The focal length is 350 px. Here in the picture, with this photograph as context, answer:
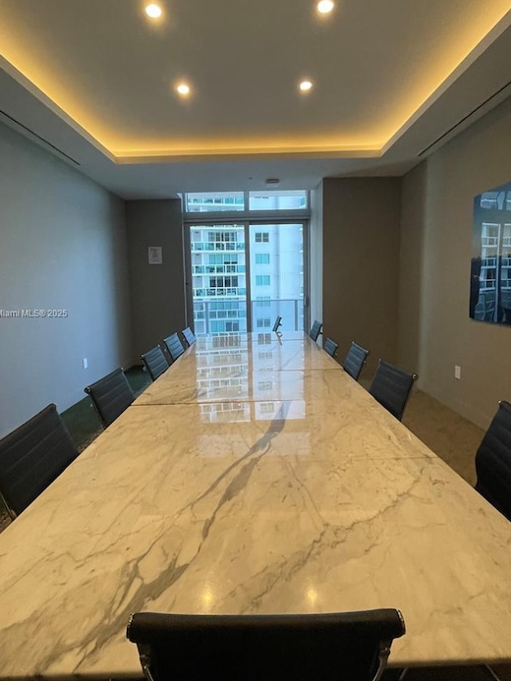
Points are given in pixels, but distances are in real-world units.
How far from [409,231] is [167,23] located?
3.59 m

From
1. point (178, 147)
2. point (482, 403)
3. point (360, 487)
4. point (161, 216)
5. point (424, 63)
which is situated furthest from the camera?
point (161, 216)

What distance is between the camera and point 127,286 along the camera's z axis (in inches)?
223

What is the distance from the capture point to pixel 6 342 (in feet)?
9.88

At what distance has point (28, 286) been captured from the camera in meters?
3.28

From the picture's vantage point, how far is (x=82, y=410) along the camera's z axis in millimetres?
3955

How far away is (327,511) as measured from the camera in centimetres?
94

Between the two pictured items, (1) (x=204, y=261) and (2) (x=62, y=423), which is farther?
(1) (x=204, y=261)

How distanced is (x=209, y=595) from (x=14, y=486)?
30.0 inches

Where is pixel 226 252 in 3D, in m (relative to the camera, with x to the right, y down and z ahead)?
(-0.50, -1.55, 5.98)

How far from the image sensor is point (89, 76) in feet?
8.29

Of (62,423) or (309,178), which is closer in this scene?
(62,423)

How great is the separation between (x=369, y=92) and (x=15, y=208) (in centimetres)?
326

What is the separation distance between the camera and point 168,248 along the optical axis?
18.6 feet

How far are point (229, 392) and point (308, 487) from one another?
0.93 metres

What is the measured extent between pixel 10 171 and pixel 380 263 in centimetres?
433

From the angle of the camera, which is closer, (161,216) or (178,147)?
(178,147)

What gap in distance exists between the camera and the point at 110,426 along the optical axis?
1495mm

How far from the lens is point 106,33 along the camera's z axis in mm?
2080

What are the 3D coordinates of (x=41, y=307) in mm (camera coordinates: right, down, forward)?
(-2125, -349, 3488)

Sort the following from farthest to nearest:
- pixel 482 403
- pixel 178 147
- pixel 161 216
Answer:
pixel 161 216 → pixel 178 147 → pixel 482 403

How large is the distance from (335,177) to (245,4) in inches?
116

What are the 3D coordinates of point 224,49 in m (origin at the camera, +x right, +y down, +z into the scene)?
(-0.21, -2.00, 2.28)
